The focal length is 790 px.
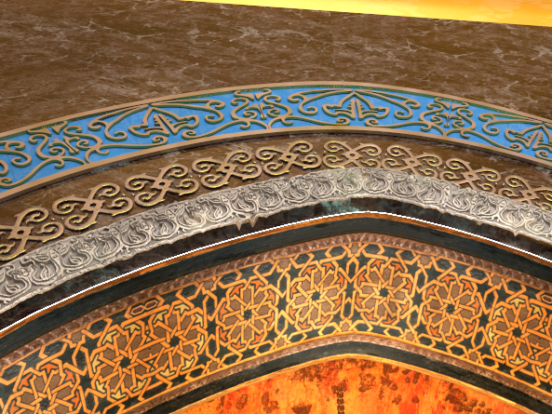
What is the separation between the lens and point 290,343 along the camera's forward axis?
453 centimetres

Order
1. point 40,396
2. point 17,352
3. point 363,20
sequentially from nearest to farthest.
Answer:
point 17,352
point 40,396
point 363,20

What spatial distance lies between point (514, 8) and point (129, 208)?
3.44 meters

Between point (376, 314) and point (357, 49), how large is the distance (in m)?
1.88

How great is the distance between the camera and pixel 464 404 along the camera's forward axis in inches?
247

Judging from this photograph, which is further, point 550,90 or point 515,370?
point 550,90

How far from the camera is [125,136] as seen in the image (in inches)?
176

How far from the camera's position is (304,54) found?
208 inches

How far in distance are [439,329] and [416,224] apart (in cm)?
75

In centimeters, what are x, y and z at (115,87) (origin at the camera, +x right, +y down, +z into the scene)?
(-90, -67, 488)

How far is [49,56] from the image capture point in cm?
512

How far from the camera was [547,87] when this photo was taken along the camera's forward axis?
510cm

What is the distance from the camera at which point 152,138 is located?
449cm

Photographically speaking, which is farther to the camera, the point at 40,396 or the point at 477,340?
the point at 477,340

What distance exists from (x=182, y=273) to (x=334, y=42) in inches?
89.4

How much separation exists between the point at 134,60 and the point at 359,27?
1.54m

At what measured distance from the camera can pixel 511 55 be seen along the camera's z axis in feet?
17.8

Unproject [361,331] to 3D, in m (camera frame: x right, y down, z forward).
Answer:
(0.51, 0.73, 4.61)

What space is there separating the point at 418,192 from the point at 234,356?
53.1 inches

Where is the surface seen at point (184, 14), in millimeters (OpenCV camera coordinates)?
(-598, -1269, 5633)

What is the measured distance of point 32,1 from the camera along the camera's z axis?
18.6ft

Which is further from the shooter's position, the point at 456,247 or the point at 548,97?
the point at 548,97

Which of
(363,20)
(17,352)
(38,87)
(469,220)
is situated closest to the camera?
(17,352)
